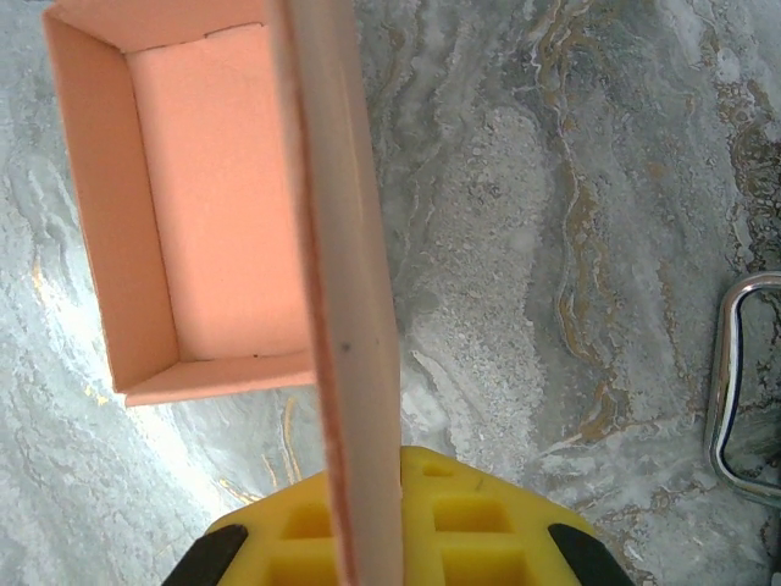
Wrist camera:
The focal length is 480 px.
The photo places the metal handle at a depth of 221 mm.
